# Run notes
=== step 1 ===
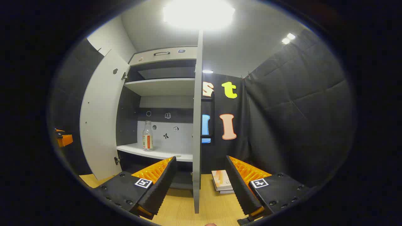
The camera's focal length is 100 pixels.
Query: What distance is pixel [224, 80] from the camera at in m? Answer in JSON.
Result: {"result_m": 1.216}
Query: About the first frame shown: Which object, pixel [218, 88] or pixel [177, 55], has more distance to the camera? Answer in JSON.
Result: {"result": "pixel [218, 88]"}
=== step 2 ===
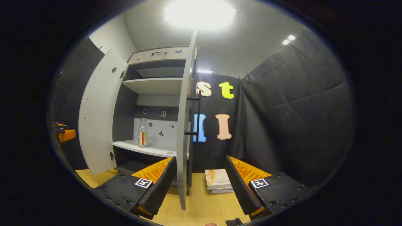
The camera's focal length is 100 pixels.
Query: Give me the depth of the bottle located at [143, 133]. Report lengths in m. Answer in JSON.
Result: {"result_m": 0.518}
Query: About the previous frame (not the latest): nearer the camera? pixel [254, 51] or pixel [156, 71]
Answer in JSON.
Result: {"result": "pixel [156, 71]"}
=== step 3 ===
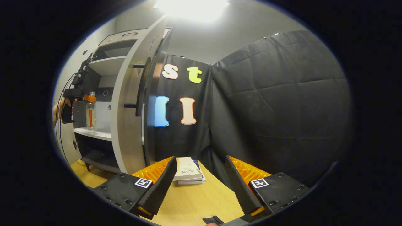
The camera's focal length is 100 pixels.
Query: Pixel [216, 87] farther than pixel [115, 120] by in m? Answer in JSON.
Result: {"result_m": 0.980}
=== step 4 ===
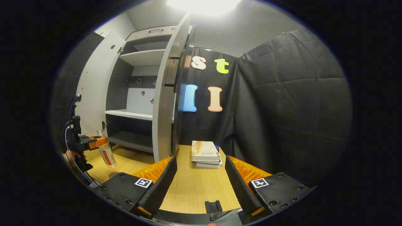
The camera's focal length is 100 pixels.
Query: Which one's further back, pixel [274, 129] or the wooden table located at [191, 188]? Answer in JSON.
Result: {"result": "pixel [274, 129]"}
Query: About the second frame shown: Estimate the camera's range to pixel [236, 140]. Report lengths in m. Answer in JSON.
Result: {"result_m": 1.026}
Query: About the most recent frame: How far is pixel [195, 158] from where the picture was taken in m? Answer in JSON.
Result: {"result_m": 0.556}
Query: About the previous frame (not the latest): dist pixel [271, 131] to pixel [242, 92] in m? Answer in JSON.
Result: {"result_m": 0.444}
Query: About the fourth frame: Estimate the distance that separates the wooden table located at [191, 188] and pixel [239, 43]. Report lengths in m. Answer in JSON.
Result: {"result_m": 2.215}
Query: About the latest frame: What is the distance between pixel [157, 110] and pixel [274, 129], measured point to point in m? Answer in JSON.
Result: {"result_m": 0.778}
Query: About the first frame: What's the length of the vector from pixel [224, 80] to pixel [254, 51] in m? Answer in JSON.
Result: {"result_m": 1.052}
